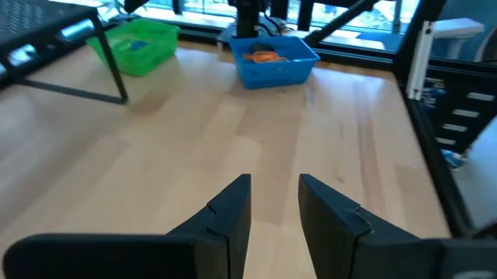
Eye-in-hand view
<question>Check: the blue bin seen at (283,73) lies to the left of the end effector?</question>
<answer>Nope</answer>
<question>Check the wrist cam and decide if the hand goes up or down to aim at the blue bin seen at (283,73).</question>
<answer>Up</answer>
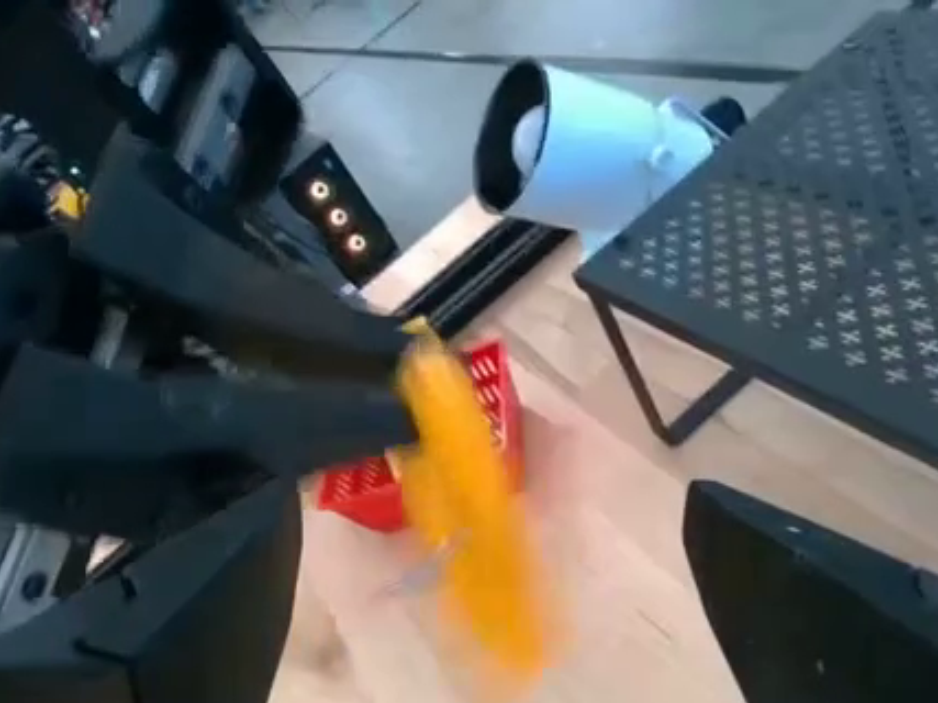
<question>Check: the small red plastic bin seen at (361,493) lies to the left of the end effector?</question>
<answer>Yep</answer>
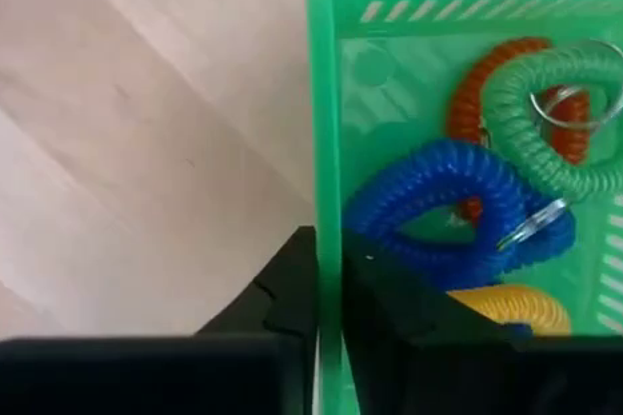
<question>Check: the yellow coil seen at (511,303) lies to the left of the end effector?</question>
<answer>Nope</answer>
